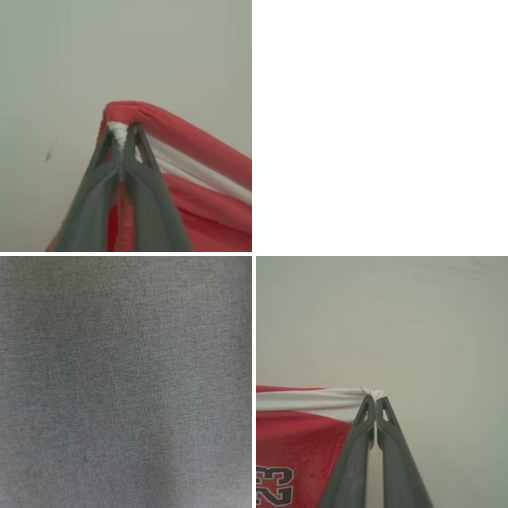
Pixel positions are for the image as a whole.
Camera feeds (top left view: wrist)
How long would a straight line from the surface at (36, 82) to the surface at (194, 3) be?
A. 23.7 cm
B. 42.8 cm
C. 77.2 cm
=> A.
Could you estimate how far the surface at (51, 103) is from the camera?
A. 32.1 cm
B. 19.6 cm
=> A.
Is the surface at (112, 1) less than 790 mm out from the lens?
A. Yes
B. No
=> A.
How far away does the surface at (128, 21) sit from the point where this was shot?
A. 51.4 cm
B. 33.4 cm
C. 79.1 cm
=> B.
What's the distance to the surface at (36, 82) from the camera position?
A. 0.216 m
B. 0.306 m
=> B.
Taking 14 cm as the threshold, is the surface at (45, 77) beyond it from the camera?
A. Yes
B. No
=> A.
